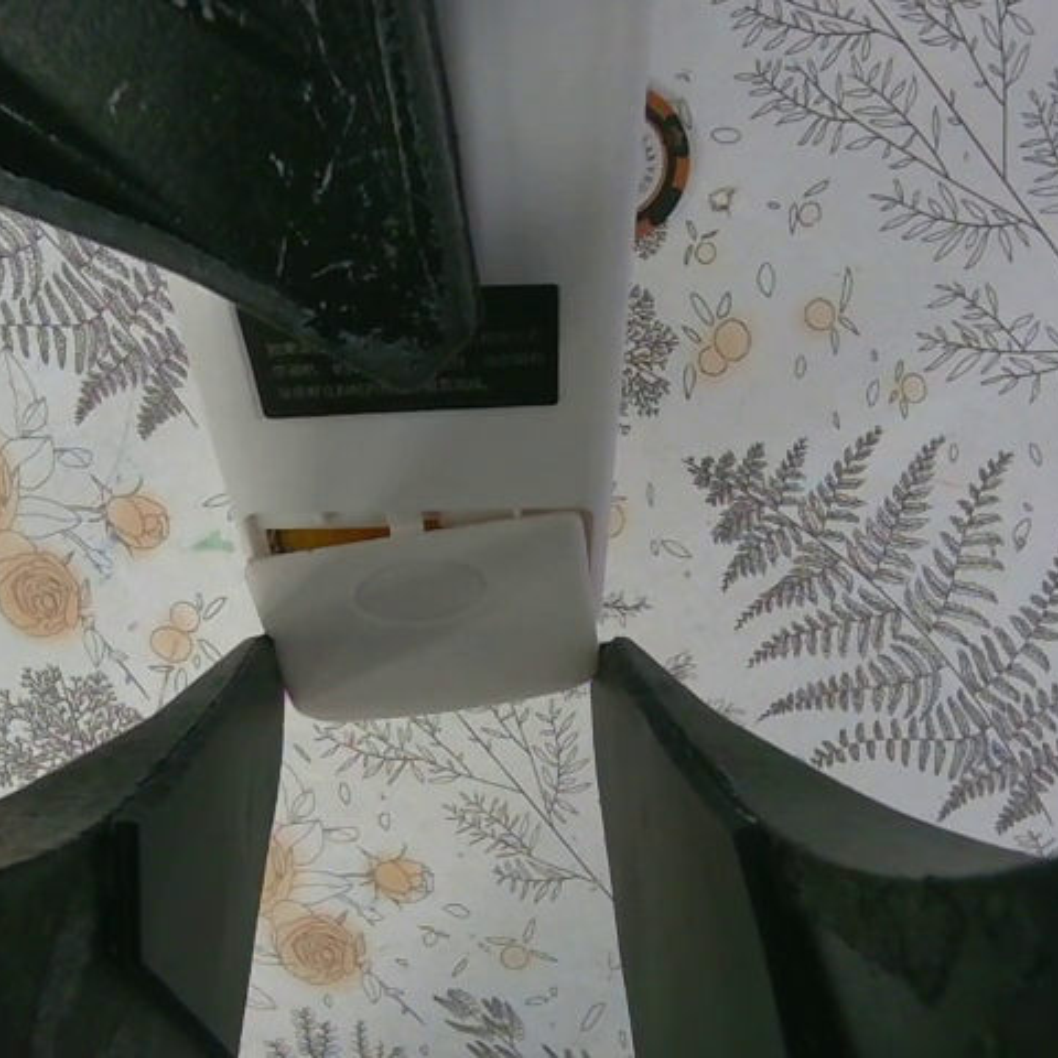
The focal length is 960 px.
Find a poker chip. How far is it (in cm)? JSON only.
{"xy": [664, 142], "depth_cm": 24.5}
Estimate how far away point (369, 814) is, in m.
0.301
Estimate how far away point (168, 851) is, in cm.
8.7
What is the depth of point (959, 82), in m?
0.241
